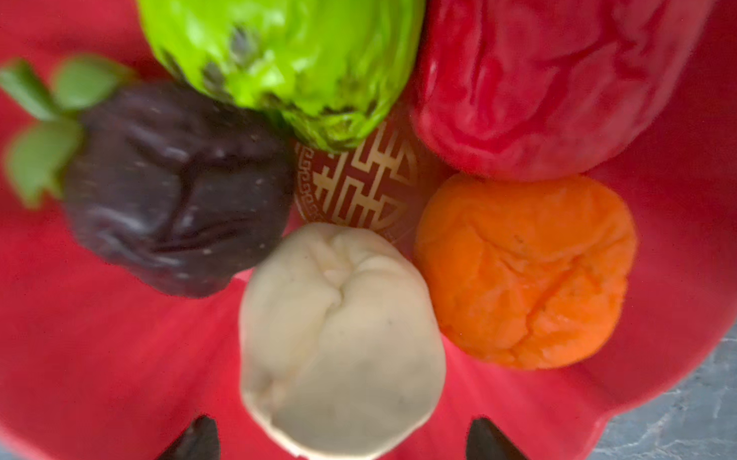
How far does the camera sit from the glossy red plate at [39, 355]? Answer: 0.094 m
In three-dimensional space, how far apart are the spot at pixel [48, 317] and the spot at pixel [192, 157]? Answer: 0.071 m
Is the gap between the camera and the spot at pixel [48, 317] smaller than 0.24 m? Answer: yes
